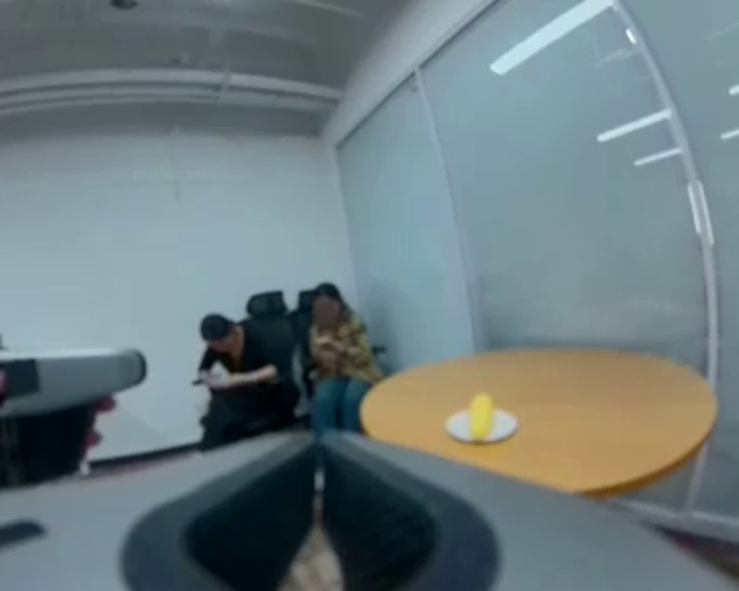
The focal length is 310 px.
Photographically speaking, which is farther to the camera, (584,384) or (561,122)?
(561,122)

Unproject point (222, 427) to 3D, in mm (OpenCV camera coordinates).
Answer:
(-748, 707, 1433)

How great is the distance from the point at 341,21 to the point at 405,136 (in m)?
1.437

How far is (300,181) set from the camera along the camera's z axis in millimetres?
2621

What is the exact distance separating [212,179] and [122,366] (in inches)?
102.29

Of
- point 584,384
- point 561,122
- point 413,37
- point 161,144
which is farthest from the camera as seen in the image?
point 161,144

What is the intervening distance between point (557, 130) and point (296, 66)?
8.334 feet

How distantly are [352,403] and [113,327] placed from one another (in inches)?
70.46

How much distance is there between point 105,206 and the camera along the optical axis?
178.7 centimetres

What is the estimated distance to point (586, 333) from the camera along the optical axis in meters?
1.172

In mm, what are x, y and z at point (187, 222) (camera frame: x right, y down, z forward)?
(-1408, -575, 2115)

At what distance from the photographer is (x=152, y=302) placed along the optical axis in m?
1.944

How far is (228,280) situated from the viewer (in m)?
2.250

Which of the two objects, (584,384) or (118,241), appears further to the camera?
(118,241)

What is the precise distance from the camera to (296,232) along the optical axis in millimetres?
2559

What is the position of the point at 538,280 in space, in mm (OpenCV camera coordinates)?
(756, -64, 1328)

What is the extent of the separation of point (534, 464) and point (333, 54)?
10.280ft

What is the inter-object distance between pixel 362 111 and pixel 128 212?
197.5 centimetres

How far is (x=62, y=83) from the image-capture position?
1171 millimetres

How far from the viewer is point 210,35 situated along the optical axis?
2002 millimetres

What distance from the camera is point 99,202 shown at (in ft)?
5.780

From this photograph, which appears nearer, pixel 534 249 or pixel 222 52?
pixel 534 249

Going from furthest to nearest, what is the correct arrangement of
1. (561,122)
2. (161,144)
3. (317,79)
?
(317,79)
(161,144)
(561,122)
